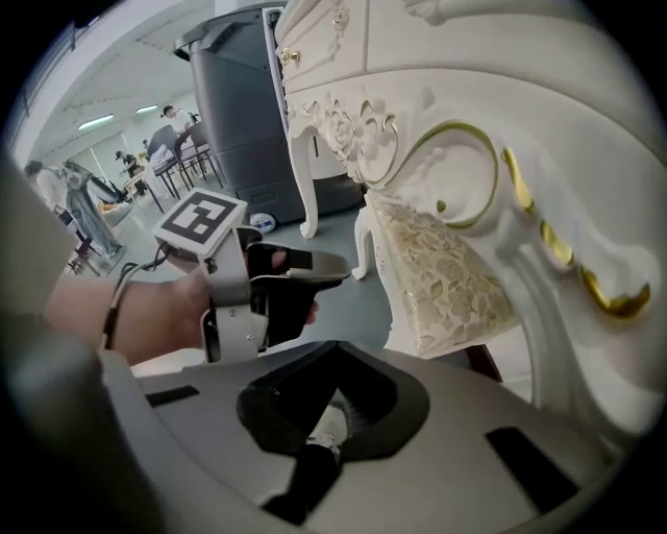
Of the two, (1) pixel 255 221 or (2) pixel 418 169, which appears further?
(1) pixel 255 221

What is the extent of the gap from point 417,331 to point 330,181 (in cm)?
78.5

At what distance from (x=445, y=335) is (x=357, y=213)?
2.748ft

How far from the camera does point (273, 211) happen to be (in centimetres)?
75.8

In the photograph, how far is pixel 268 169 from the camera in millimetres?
600

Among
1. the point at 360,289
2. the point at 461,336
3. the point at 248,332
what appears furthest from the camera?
the point at 360,289

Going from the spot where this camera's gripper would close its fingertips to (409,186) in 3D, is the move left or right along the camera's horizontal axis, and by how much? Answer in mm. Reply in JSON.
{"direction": "right", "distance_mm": 44}

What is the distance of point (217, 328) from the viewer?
10.2 centimetres

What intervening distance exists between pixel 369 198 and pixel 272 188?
21.43 inches

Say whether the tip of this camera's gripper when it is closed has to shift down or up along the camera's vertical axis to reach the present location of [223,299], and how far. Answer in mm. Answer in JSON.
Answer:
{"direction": "up", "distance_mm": 28}

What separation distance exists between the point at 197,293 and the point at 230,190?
74.4 cm

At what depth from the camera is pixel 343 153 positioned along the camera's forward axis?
121 mm

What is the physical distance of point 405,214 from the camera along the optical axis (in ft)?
0.835

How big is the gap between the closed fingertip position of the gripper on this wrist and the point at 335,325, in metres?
0.489

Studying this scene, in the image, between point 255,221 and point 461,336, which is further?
point 255,221

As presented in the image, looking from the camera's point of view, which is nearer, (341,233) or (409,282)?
(409,282)

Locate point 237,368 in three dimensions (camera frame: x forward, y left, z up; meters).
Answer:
(0.064, 0.050, -0.051)

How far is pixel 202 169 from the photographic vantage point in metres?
1.471

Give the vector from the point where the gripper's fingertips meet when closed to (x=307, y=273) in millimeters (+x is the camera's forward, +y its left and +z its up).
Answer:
(38, 19, 46)

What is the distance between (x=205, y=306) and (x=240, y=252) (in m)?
0.055

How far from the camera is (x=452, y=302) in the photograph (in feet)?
0.570

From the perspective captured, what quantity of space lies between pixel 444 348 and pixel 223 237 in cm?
26.4

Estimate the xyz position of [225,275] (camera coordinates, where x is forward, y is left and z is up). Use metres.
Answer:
(0.102, 0.081, -0.007)

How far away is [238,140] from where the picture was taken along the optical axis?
0.470 m

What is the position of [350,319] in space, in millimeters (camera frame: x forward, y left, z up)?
(575, -53, -199)

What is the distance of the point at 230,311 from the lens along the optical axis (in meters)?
0.110

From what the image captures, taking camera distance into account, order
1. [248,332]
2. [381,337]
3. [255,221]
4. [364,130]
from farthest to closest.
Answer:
[255,221] → [381,337] → [248,332] → [364,130]
